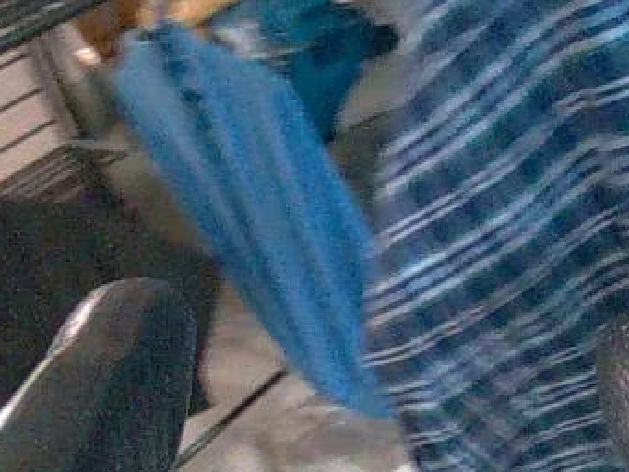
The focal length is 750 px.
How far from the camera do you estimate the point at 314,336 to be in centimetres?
100.4

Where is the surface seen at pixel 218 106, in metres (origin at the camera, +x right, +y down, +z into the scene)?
(-0.115, -0.156, 0.920)

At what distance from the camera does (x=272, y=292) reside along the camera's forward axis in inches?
40.71

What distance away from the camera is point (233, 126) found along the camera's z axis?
915 mm

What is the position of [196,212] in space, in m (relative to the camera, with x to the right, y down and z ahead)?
(-0.169, -0.032, 1.085)

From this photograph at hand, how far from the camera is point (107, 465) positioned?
65mm

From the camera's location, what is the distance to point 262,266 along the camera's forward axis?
1.016 metres

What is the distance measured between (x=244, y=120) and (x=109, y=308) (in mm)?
828

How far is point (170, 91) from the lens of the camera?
0.969 metres

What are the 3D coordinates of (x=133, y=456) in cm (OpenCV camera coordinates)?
(-1.7, 2.1, 7.1)

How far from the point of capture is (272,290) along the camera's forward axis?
1.029m

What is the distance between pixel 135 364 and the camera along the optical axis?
7.6 cm

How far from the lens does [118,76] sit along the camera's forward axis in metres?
1.041
